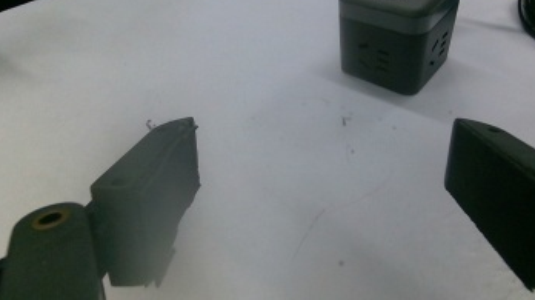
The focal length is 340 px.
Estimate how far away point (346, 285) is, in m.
0.14
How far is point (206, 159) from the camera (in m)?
0.20
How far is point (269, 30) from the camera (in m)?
0.30
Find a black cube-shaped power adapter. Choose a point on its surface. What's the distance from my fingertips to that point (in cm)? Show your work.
Where the fingertips would meet: pixel (318, 134), depth: about 11.2 cm
Black cube-shaped power adapter: pixel (398, 3), depth: about 18.7 cm
Forward = object depth - fingertip depth = 18.7 - 11.2 = 7.5 cm
Right of the fingertips: about 5.1 cm
Down from the fingertips: about -6.9 cm
Straight-line distance = sqrt(forward^2 + right^2 + down^2) = sqrt(7.5^2 + 5.1^2 + (-6.9)^2) = 11.4 cm
